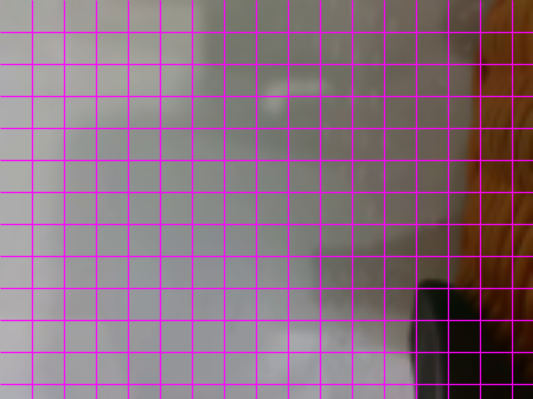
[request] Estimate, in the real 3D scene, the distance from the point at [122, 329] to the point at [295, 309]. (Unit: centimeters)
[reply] 5.6 cm
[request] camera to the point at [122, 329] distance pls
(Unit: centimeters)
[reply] 16.4 cm
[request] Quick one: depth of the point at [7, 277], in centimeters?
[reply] 14.9 cm
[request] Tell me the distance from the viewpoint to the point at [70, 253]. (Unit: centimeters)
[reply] 15.1 cm
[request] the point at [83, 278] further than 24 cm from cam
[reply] no
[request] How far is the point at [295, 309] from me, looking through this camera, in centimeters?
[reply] 16.9 cm
